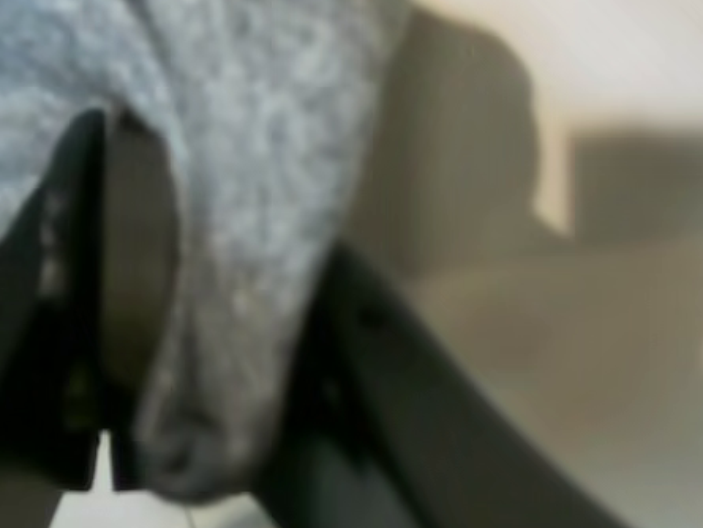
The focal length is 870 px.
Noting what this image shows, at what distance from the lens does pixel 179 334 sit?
90 mm

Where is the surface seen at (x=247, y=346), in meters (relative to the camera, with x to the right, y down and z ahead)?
(-0.011, 0.009, 0.090)

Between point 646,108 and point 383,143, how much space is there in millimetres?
59

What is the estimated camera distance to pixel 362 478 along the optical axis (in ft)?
0.243

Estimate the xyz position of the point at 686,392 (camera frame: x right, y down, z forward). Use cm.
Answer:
(7.9, 3.1, 23.3)

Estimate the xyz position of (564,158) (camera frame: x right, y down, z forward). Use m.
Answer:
(0.048, -0.025, 0.218)

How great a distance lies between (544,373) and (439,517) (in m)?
0.177

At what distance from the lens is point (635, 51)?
209mm

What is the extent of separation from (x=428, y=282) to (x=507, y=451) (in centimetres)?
16.0

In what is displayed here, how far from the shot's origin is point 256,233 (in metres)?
0.093

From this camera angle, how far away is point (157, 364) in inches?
3.53

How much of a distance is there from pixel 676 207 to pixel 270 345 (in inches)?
6.07

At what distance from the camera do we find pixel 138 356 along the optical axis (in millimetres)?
89

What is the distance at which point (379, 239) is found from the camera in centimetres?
23.0

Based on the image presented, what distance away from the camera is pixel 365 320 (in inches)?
3.41

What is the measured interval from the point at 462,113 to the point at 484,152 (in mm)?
11

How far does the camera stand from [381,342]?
0.083 metres
